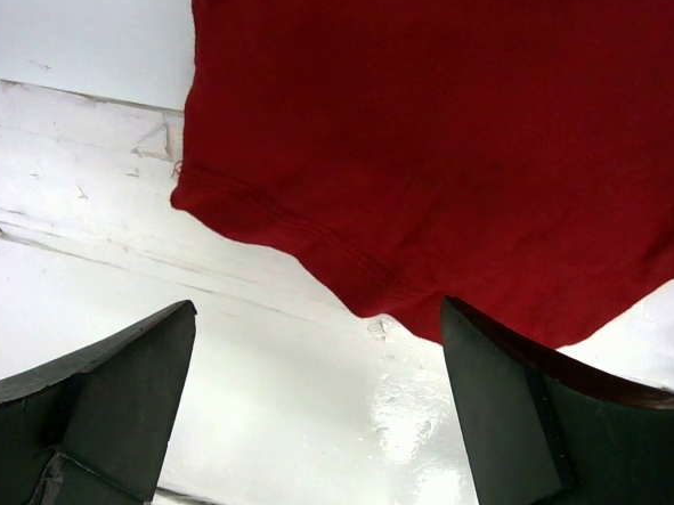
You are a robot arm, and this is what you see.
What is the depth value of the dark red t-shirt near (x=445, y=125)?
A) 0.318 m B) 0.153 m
B)
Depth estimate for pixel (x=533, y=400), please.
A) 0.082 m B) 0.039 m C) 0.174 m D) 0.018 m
A)
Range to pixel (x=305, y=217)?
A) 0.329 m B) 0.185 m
B)
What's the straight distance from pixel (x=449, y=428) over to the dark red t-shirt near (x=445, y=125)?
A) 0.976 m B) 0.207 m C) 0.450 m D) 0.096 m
B)
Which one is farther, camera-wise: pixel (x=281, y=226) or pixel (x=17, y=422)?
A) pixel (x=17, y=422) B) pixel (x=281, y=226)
B)
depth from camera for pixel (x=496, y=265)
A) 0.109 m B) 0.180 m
B)
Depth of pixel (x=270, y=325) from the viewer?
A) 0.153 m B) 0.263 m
B)
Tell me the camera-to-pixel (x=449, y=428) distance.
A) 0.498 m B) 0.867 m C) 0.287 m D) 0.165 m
C)
